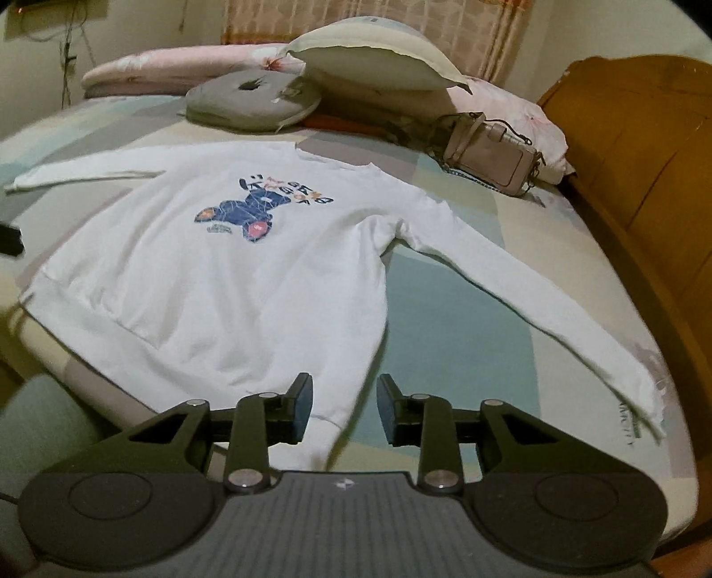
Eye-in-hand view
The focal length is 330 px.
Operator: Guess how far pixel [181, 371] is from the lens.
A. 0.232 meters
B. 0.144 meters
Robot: A. 0.232 meters
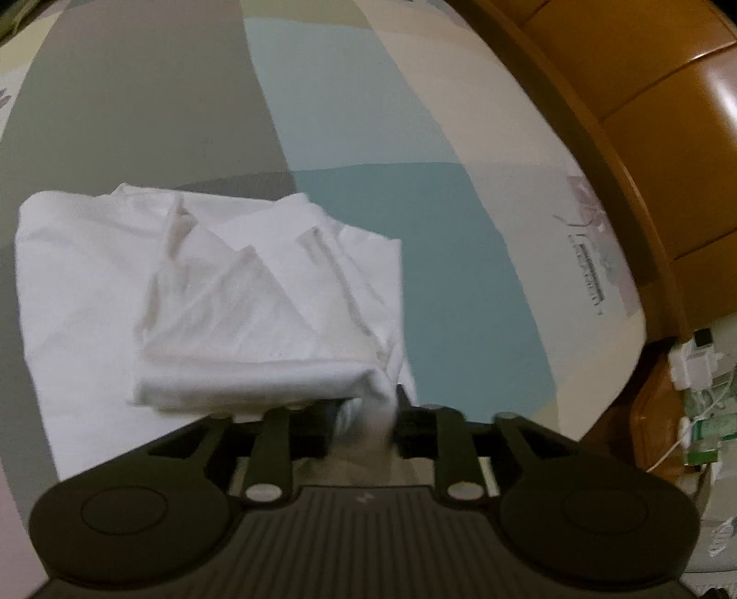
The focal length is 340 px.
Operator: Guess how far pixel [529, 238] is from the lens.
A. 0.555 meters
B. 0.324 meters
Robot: B. 0.324 meters
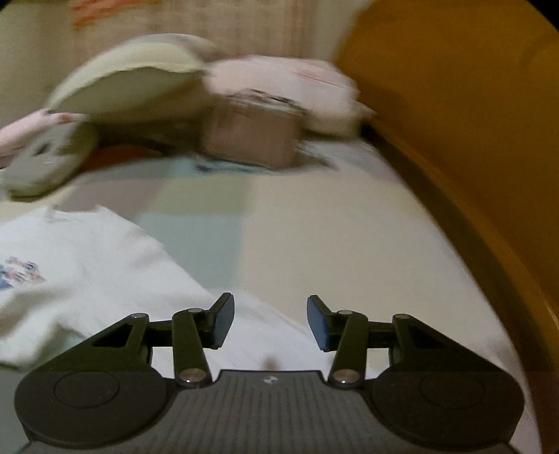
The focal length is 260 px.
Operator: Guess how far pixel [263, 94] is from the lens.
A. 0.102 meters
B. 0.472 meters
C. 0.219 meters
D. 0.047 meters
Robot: B. 0.472 meters
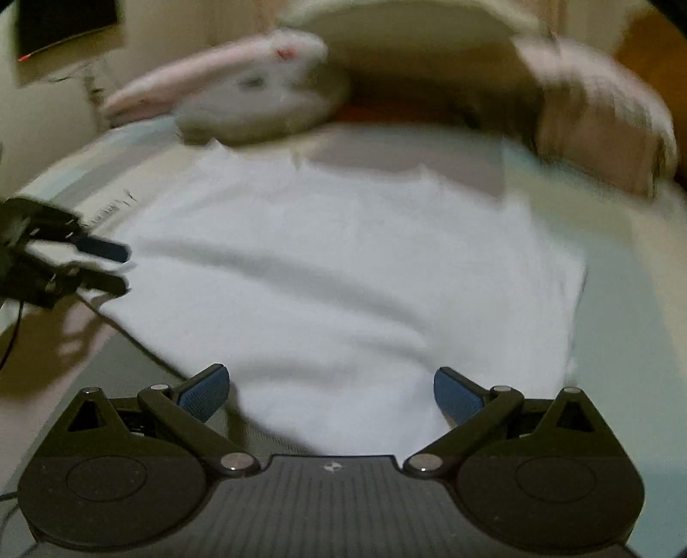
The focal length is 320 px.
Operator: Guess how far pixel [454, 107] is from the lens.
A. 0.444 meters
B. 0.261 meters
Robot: A. 0.444 meters
